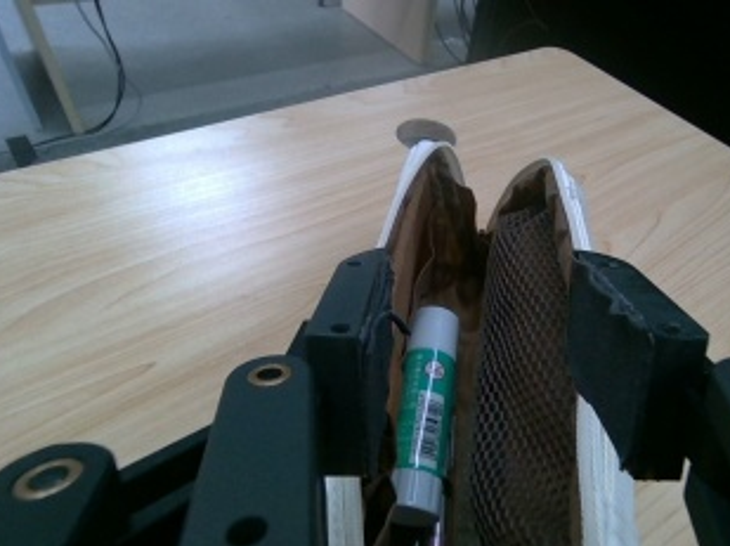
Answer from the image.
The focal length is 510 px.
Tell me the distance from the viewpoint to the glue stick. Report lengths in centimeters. It's 20.7 cm away.
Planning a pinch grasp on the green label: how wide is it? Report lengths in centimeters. Maybe 2.1 cm.
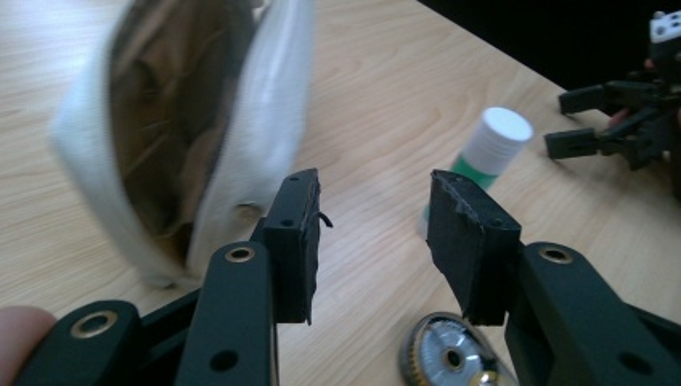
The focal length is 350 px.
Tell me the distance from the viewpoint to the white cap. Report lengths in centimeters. It's 16.7 cm away.
